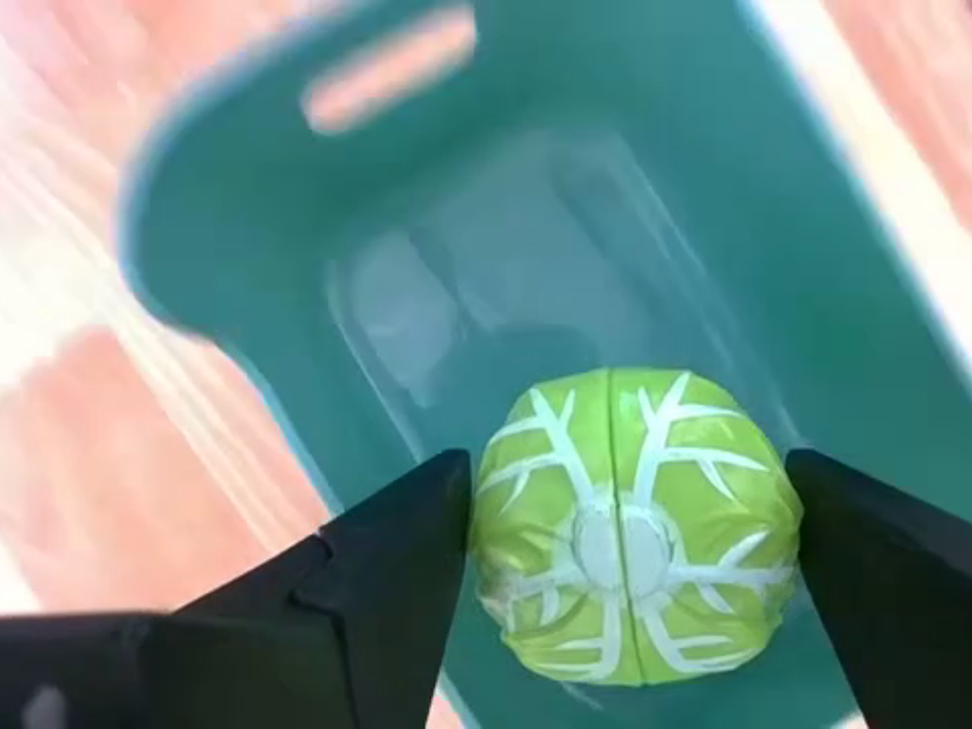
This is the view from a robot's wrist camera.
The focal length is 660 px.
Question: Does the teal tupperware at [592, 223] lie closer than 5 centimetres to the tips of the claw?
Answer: no

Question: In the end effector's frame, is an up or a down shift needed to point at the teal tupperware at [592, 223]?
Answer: up

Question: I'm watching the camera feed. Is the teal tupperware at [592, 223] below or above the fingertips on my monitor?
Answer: above

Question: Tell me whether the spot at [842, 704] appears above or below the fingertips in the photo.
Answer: below

